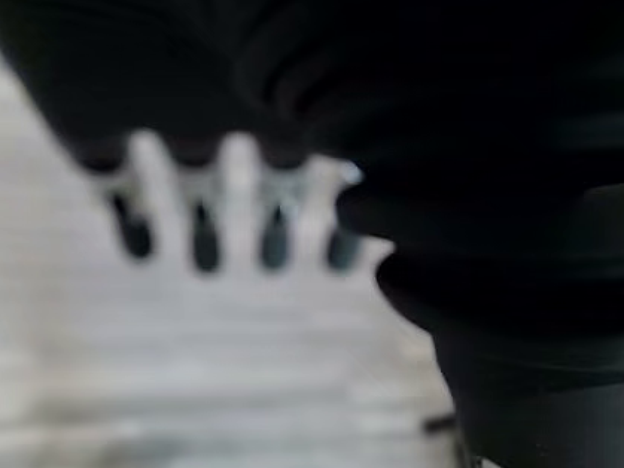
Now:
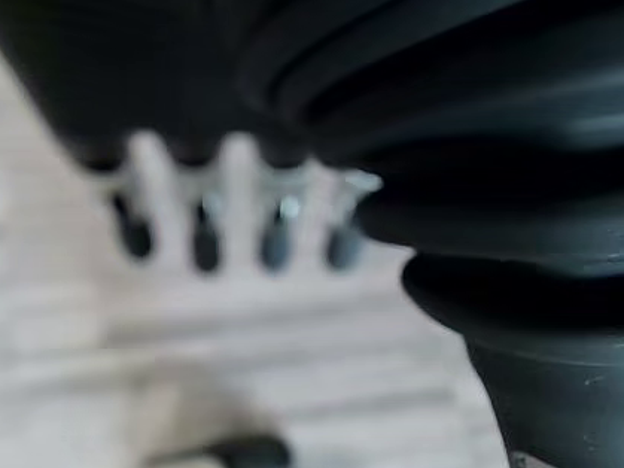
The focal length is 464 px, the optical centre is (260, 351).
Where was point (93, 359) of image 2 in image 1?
[13, 435]
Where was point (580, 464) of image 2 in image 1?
on the gripper
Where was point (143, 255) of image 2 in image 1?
on the gripper
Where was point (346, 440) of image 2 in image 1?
out of view
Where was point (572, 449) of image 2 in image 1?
on the gripper
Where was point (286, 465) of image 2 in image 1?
out of view
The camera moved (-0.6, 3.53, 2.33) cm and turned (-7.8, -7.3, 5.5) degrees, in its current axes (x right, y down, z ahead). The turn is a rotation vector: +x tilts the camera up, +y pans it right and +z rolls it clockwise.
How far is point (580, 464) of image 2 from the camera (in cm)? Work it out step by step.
Same point in image 1: it moves with the camera, so can't triangulate
Estimated depth ≈ 8.6 cm
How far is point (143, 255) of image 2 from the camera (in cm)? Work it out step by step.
Same point in image 1: it moves with the camera, so can't triangulate
Estimated depth ≈ 19.5 cm
